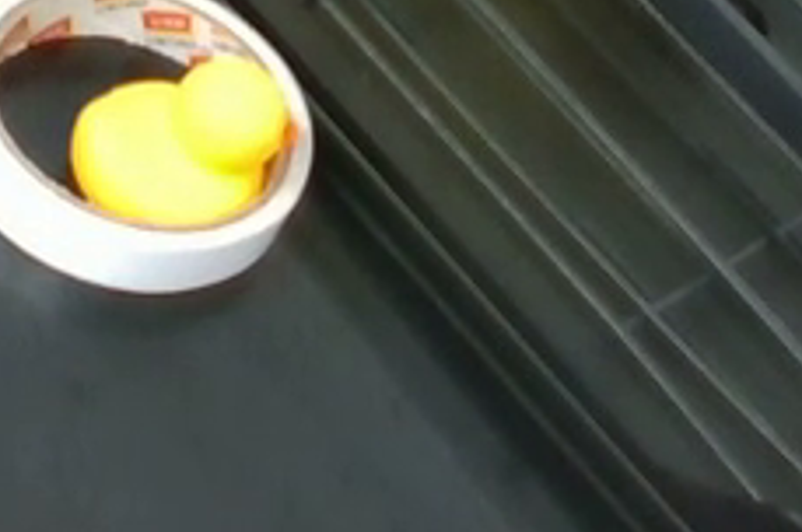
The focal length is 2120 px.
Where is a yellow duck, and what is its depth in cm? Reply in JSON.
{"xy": [169, 152], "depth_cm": 52.6}
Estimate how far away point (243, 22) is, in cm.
57.9
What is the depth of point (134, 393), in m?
0.508
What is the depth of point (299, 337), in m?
0.540
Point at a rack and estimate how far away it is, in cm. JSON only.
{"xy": [744, 211], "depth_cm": 62.4}
